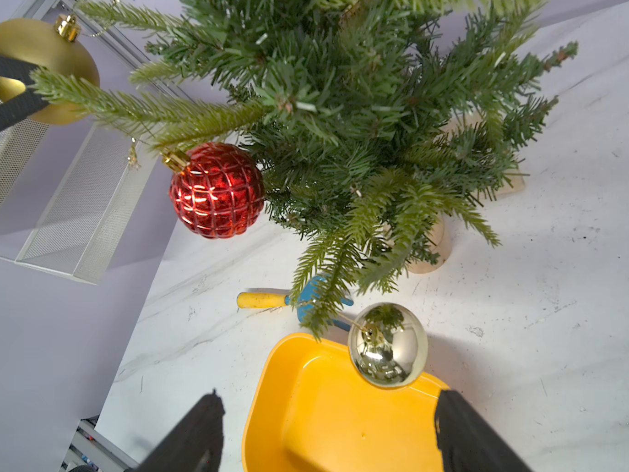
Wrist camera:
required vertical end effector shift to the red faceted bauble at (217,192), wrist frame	Up: 2.8 cm
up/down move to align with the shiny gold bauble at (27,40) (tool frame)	Up: 10.3 cm
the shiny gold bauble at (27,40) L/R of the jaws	Left
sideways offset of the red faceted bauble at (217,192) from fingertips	Left: 6.5 cm
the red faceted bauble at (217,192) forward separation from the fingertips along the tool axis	10.7 cm
